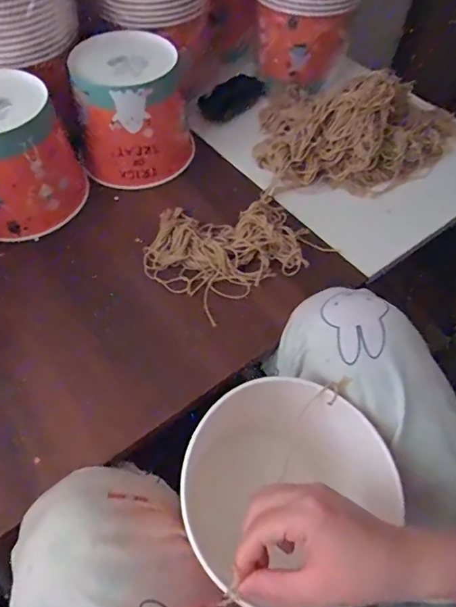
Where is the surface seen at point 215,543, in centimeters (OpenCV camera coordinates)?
(-1.2, 22.8, 45.6)

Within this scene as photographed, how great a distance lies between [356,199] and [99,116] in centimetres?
36.2

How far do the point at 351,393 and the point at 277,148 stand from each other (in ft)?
1.221

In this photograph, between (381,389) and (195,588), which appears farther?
(381,389)

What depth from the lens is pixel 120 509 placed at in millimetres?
365

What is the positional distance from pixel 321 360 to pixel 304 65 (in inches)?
21.73

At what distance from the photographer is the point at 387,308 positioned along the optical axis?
411 mm

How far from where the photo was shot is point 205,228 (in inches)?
22.55

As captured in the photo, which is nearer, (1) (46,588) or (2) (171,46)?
(1) (46,588)

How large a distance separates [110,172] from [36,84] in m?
0.146

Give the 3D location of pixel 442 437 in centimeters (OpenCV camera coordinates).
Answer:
(18.5, 11.5, 41.7)

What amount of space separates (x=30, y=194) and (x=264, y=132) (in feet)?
1.218

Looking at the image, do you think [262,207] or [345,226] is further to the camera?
[345,226]

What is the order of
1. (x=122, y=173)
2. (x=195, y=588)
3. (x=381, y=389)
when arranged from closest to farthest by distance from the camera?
(x=195, y=588)
(x=381, y=389)
(x=122, y=173)

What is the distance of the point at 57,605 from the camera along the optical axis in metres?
0.320

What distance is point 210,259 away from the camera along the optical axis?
0.545 m

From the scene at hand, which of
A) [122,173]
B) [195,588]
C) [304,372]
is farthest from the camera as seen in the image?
[122,173]

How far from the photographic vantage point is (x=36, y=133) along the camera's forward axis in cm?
50.6

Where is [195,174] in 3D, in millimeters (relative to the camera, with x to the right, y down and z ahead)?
(-48, -191, 685)

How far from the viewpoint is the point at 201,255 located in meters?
0.547

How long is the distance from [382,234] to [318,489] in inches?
17.43

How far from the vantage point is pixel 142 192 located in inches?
25.50

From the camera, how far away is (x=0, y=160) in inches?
19.48
